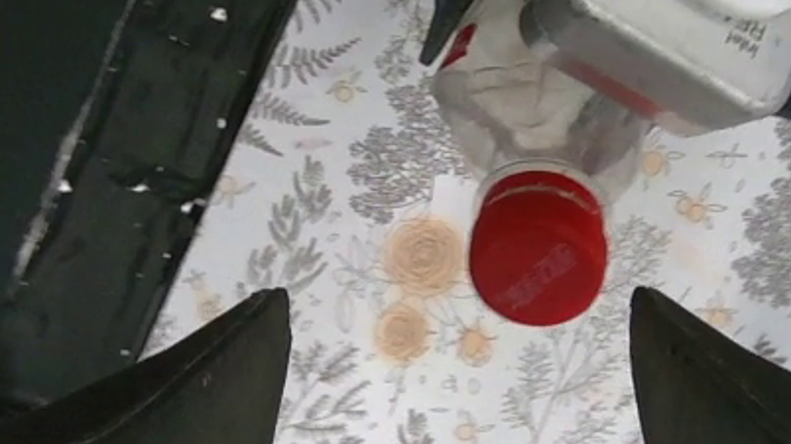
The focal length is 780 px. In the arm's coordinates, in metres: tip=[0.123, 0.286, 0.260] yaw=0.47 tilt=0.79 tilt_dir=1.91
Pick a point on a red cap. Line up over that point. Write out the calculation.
Red cap: at (536, 246)
Spot straight below the gripper: (399, 199)
Offset right in the image ≈ 0.018 m
Offset up in the image ≈ 0.010 m, after correcting for the viewing angle (in raw pixels, the point is below the landing spot)
Image right, in the arm's axes = (cos(yaw), sin(yaw)) = (cos(0.47), sin(0.47)) = (0.892, 0.453)
Image up, in the arm's axes = (-sin(yaw), cos(yaw)) = (-0.453, 0.892)
Move = offset right × image right + offset up × image up = 0.018 × (0.892, 0.453) + 0.010 × (-0.453, 0.892) = (0.012, 0.017) m
New position = tip + move = (0.123, 0.286) + (0.012, 0.017) = (0.135, 0.303) m
Distance to move = √(0.012² + 0.017²) = 0.021 m
Lined up to begin with (within 0.02 m)? 0.021 ≥ 0.02, so no
